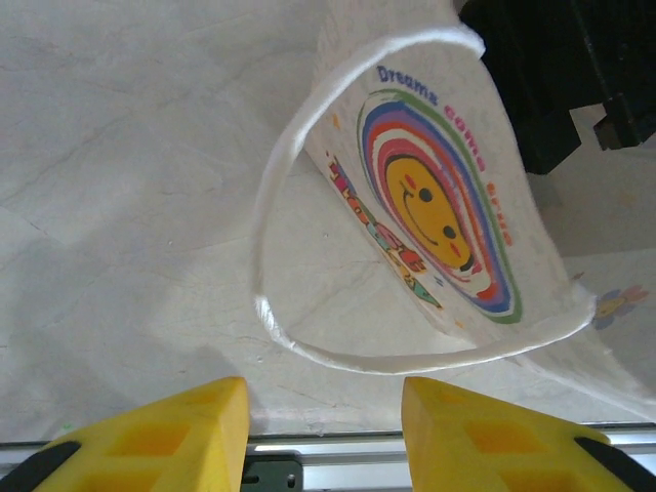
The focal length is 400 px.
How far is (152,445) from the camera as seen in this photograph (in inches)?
2.82

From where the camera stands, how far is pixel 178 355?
348 millimetres

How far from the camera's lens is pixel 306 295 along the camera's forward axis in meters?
0.360

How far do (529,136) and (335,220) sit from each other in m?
0.237

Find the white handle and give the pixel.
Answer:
[269, 206]

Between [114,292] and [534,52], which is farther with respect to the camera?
[114,292]

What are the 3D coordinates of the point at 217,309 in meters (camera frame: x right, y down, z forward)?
(-0.092, 0.054, 0.353)

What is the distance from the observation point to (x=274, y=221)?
0.363m

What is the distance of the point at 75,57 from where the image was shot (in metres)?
0.362

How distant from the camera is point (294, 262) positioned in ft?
1.186

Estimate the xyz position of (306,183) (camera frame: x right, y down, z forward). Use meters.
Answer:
(-0.014, -0.058, 0.368)

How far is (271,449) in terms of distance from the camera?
1.142 feet

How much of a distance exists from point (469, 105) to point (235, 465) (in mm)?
113

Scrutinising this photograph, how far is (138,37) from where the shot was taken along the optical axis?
368mm

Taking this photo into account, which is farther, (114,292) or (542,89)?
(114,292)

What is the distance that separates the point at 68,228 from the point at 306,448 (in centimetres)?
28.5

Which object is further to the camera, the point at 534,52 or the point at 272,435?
the point at 272,435

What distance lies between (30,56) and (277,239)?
10.91 inches
